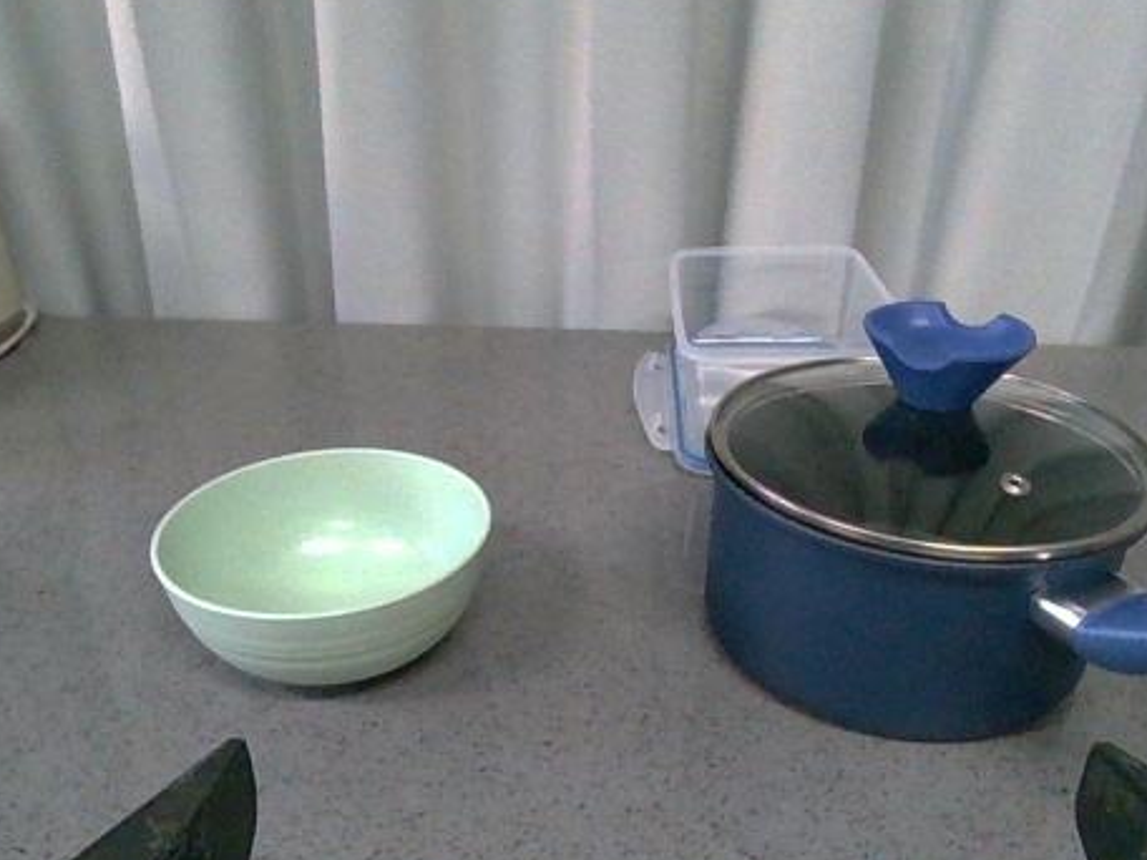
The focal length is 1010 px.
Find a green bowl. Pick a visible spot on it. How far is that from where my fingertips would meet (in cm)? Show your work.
Where the fingertips would meet: at (643, 767), depth ≈ 10.0 cm
Green bowl: at (315, 567), depth ≈ 45.9 cm
Forward = object depth - fingertip depth = 45.9 - 10.0 = 35.9 cm
Right of the fingertips ≈ -12.2 cm
Down from the fingertips ≈ -1.1 cm
Distance = √(forward² + right² + down²) = √(35.9² + (-12.2)² + (-1.1)²) = 37.9 cm
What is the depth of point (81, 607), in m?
0.453
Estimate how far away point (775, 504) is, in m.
0.356
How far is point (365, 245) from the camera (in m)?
0.761
